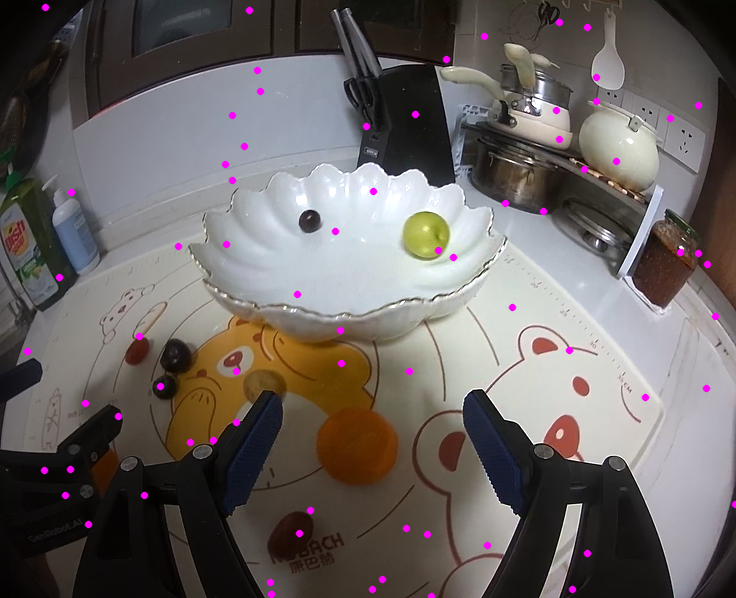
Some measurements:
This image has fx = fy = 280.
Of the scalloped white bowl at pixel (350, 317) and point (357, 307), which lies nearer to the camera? scalloped white bowl at pixel (350, 317)
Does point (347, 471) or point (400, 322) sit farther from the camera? point (400, 322)
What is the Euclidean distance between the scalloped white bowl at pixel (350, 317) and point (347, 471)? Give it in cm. 8.5
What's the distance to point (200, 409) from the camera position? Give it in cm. 17.4
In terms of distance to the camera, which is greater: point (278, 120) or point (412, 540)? point (278, 120)
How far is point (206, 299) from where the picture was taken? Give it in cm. 25.5
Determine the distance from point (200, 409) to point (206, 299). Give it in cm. 12.5
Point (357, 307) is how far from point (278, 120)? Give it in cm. 37.4
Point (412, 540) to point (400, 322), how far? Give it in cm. 13.4
